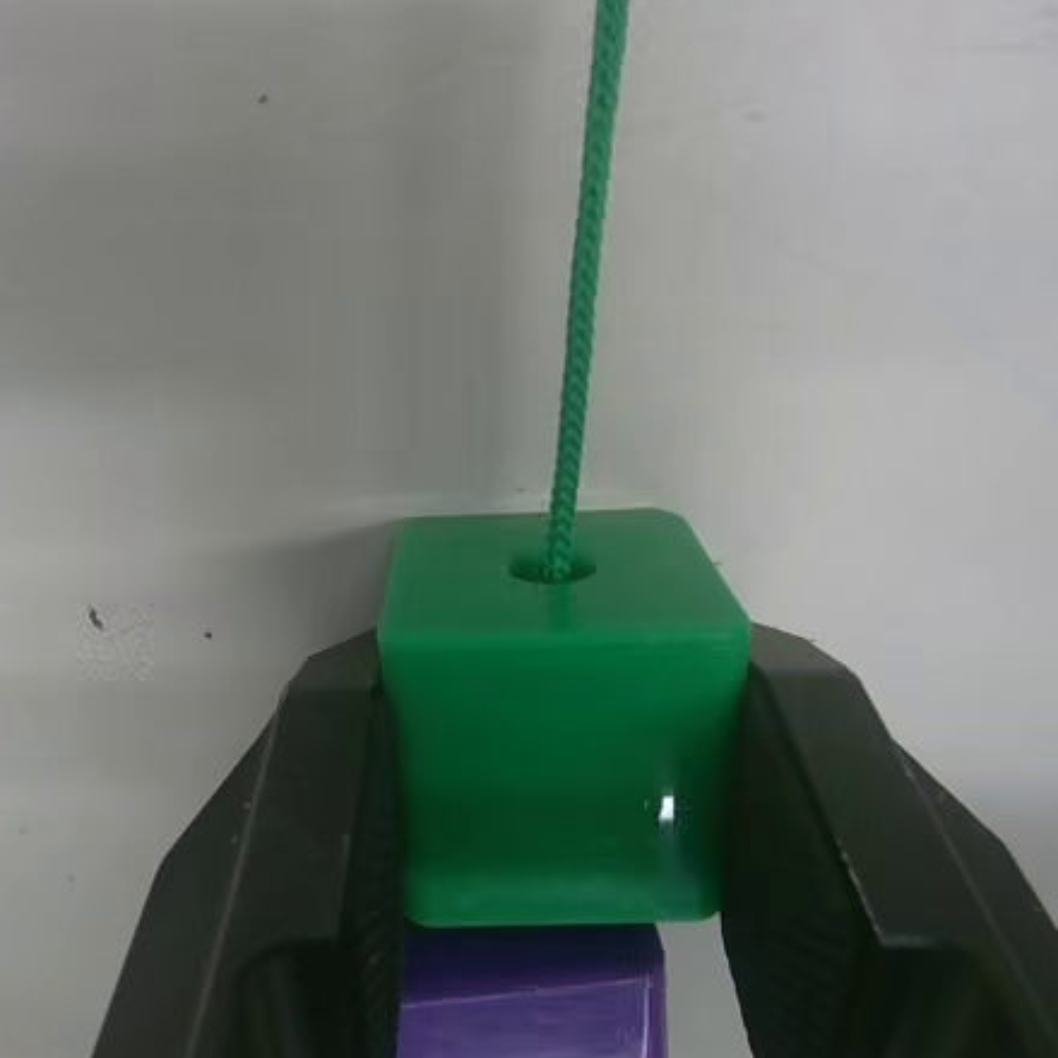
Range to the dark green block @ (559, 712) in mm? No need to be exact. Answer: 75 millimeters
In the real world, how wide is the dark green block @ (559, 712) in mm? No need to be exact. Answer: 27 millimeters
